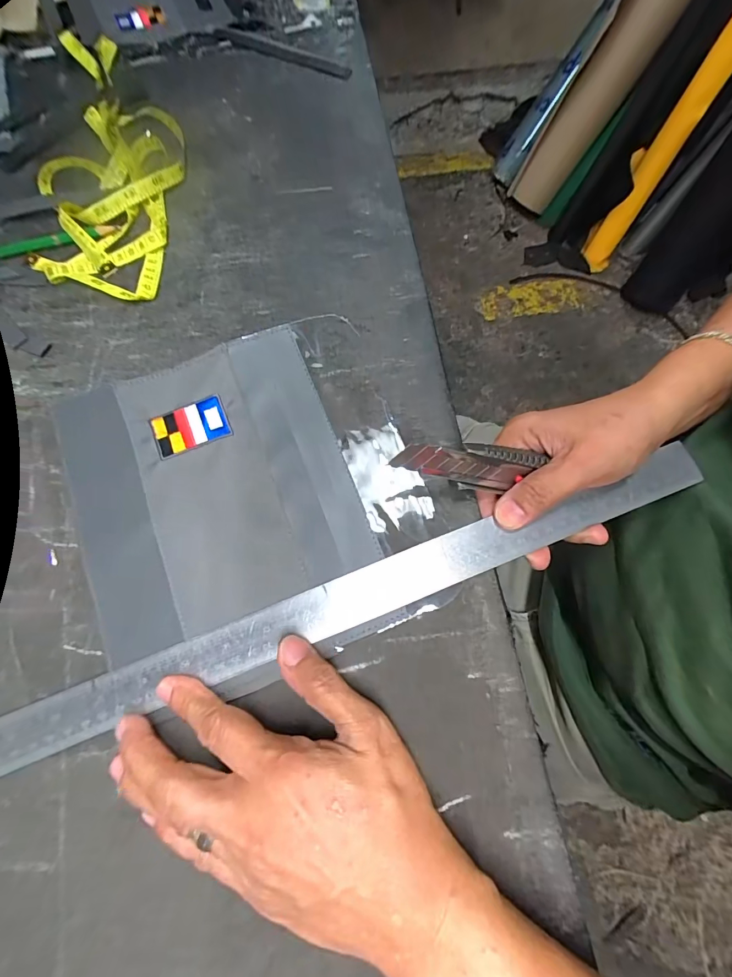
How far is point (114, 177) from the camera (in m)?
0.325
